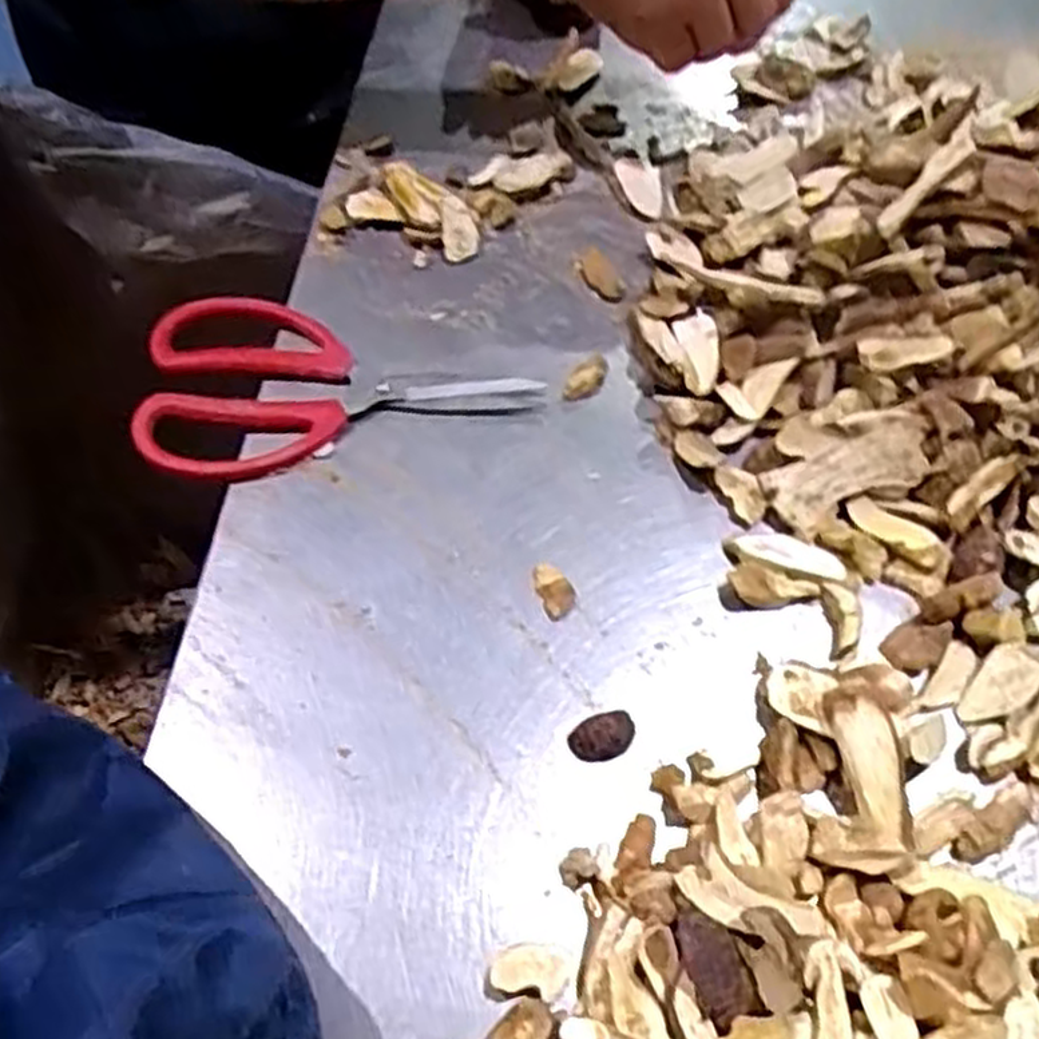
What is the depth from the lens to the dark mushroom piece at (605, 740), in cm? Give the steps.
Edge pixels: (566, 737), (634, 737)
Physical size across the view ≈ 2.7 cm
Size in pixels = 634 − 566 = 68 px
Focal length ≈ 990 px
Depth = focal length × physical size ÷ size in pixels = 990 × 2.7 ÷ 68 = 39.3 cm
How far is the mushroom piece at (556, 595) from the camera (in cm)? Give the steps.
Edge pixels: (539, 564), (565, 617)
Physical size across the view ≈ 2.6 cm
Size in pixels = √((565 − 539)² + (617 − 564)²) = 59 px
Depth = focal length × physical size ÷ size in pixels = 990 × 2.6 ÷ 59 = 43.6 cm
